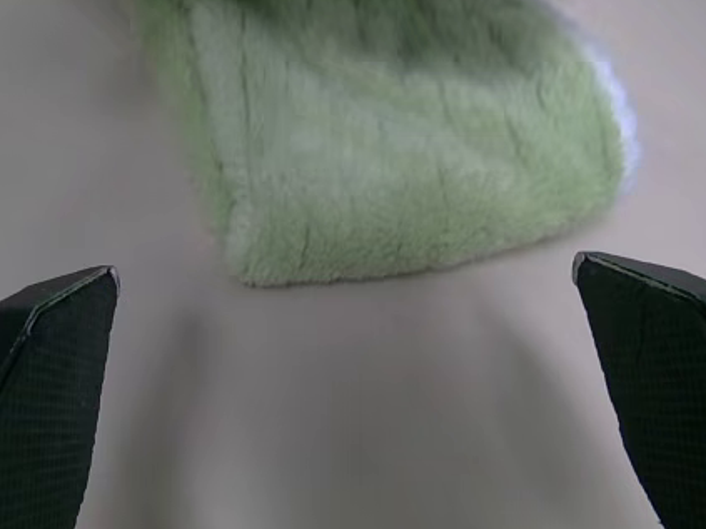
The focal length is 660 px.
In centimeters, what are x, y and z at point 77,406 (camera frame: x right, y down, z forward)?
(-3.5, 1.8, 8.1)

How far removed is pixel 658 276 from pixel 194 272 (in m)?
0.093

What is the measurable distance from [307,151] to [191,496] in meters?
0.081

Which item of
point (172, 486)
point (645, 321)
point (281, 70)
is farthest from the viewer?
point (281, 70)

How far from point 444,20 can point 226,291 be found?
0.352 feet

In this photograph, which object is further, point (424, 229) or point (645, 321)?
point (424, 229)

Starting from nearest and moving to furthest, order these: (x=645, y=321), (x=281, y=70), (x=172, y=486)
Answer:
(x=645, y=321), (x=172, y=486), (x=281, y=70)

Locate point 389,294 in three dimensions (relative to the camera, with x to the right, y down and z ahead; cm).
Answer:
(0.8, 0.7, 15.7)

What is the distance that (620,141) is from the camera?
0.198 m

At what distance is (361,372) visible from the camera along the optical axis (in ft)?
0.475

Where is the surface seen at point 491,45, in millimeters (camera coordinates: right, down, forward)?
(41, -65, 198)

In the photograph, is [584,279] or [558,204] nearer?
[584,279]

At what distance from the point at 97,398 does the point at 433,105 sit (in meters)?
0.123

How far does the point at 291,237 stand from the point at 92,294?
63mm

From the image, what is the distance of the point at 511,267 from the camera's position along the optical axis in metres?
0.174

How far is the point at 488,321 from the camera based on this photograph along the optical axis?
0.530 ft

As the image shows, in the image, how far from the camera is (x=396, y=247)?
0.519ft

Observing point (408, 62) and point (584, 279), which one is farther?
point (408, 62)

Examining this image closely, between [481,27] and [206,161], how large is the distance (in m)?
0.098

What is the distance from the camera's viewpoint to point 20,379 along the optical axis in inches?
2.58

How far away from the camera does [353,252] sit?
0.154 meters

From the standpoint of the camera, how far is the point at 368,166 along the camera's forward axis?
0.523 feet

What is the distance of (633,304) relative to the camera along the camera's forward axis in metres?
0.092
